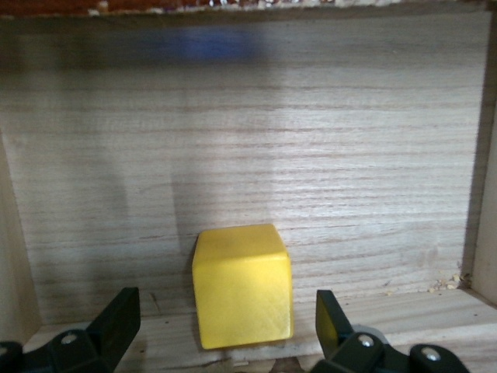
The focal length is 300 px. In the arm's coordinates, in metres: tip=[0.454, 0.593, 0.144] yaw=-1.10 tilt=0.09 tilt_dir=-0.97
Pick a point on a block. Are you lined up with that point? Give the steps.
Block: at (243, 285)
Where the gripper would land: (230, 297)
Error right in the image ≈ 0.006 m
Error up in the image ≈ 0.012 m
Image right, in the arm's axes = (cos(yaw), sin(yaw)) = (cos(-1.10), sin(-1.10)) = (0.454, -0.891)
Image up, in the arm's axes = (-sin(yaw), cos(yaw)) = (0.891, 0.454)
Move = error right × image right + error up × image up = 0.006 × (0.454, -0.891) + 0.012 × (0.891, 0.454) = (0.013, 0.000) m
Goal = tip + move = (0.454, 0.593) + (0.013, 0.000) = (0.467, 0.593) m
Distance to move = √(0.013² + 0.000²) = 0.013 m
Lined up (within 0.02 m)? 0.013 < 0.02, so yes
